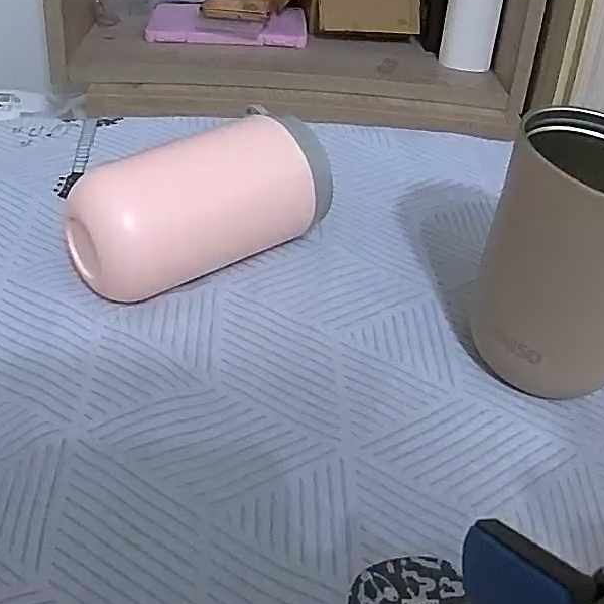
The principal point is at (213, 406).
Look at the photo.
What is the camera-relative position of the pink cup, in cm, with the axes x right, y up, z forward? (-0.8, 6.0, 31.3)
